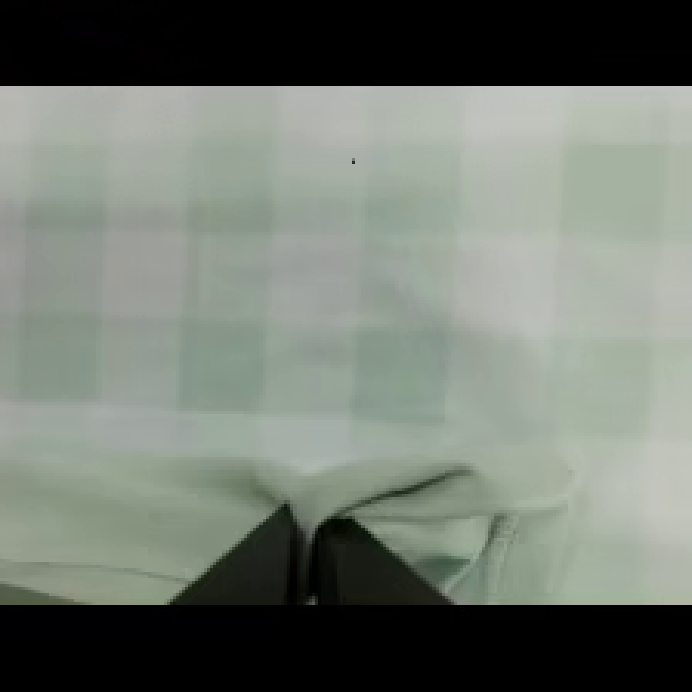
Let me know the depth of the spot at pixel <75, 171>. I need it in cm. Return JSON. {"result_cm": 33.9}
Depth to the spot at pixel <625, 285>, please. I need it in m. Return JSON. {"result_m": 0.290}
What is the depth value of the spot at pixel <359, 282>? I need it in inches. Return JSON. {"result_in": 12.1}
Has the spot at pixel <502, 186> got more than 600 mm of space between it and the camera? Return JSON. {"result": false}
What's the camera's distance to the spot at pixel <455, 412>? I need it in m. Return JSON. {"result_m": 0.299}
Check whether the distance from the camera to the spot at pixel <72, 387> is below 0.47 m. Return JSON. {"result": true}
